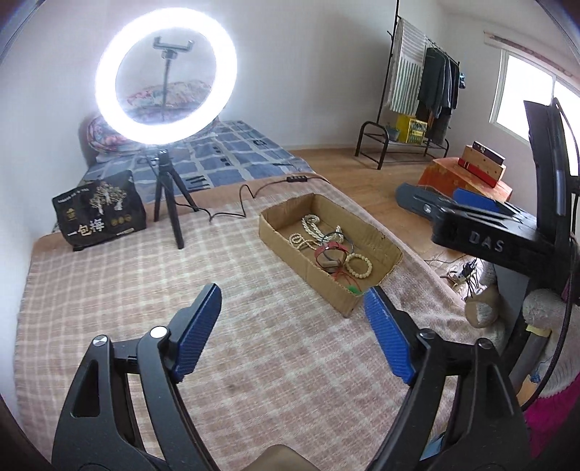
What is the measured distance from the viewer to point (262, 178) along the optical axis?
702 millimetres

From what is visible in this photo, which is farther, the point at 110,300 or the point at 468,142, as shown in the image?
the point at 468,142

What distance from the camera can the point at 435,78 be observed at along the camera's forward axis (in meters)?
1.471

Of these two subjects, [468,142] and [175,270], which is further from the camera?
[468,142]

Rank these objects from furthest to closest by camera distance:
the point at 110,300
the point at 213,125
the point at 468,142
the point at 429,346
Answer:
the point at 468,142 → the point at 213,125 → the point at 110,300 → the point at 429,346

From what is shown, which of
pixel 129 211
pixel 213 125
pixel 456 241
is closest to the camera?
pixel 456 241

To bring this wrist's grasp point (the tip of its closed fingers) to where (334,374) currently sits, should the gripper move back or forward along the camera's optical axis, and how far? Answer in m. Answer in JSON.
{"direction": "forward", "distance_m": 0.134}

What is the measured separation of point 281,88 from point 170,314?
175.1cm

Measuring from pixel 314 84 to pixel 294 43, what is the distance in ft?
1.384

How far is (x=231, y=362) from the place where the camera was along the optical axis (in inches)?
10.44

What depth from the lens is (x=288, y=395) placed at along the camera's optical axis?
0.237m

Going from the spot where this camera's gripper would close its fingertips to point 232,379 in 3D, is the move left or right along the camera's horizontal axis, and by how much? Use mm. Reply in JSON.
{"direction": "left", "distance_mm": 78}

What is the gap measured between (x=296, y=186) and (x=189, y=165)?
454mm

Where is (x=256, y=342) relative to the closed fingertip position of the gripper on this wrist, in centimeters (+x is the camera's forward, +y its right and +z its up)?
(16.7, -5.0, -13.3)

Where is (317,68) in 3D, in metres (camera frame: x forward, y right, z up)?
(1.529, 0.229, 1.352)

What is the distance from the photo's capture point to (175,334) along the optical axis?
0.074 m

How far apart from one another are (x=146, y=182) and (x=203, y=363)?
0.663 meters

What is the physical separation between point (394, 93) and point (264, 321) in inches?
80.72

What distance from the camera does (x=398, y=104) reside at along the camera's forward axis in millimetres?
1648

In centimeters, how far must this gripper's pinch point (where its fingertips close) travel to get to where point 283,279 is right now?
27.2

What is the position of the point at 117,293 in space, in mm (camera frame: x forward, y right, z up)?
(309, -320, -121)

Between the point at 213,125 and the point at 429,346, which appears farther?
the point at 213,125

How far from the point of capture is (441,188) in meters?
1.407

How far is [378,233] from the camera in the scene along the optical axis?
0.441 m

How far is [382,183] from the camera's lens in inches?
63.27

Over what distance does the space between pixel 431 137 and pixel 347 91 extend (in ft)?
3.680

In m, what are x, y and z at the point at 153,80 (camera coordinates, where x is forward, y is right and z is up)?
(1.024, -0.903, 0.970)
